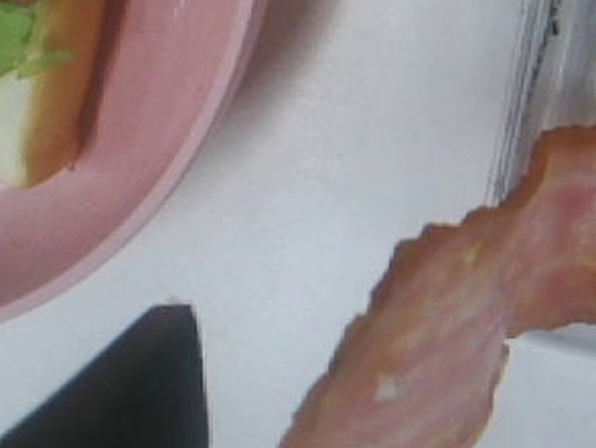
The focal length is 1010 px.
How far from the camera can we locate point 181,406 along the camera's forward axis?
0.12 metres

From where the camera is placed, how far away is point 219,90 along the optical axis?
0.19 m

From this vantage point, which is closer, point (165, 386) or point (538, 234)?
point (165, 386)

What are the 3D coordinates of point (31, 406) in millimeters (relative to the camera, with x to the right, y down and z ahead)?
(-64, 44, 269)

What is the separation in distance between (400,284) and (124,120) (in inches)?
3.97

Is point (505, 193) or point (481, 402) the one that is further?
point (505, 193)

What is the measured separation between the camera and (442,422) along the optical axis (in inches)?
6.37

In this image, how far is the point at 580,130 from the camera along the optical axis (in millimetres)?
197

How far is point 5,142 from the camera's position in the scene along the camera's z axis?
21.2cm

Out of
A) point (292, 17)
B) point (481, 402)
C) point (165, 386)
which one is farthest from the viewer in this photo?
point (292, 17)

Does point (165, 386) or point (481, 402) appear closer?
point (165, 386)

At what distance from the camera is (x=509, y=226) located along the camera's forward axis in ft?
0.50

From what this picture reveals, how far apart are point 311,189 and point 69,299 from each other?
67mm

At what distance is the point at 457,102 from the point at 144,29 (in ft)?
0.22

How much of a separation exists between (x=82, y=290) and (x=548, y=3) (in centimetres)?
12.9

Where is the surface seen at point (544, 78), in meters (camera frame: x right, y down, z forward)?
(0.050, -0.030, 0.202)

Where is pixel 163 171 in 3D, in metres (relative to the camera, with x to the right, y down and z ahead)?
(-0.025, -0.010, 0.196)

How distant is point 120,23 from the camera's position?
21.3cm

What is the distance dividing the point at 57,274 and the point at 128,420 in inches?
4.64

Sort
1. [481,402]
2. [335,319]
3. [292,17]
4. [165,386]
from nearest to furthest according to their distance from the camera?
1. [165,386]
2. [481,402]
3. [292,17]
4. [335,319]

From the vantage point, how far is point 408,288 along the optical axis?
14.0 centimetres

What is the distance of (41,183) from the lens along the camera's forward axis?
0.23 metres

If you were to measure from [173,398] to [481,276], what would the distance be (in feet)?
0.18
